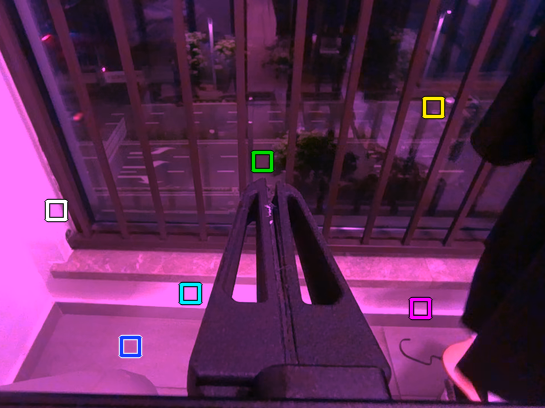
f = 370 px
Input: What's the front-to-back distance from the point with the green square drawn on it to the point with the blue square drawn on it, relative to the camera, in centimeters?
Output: ~19.6 cm
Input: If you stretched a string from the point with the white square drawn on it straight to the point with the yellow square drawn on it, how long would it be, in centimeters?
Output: ~106.5 cm
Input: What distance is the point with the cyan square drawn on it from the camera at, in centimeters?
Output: ~121.7 cm
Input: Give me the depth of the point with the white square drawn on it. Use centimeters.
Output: ~105.7 cm
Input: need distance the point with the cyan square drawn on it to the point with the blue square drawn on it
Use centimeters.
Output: ~27.4 cm
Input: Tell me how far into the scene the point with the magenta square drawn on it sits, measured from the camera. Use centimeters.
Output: ~126.6 cm
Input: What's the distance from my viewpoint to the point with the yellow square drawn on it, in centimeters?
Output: ~90.7 cm
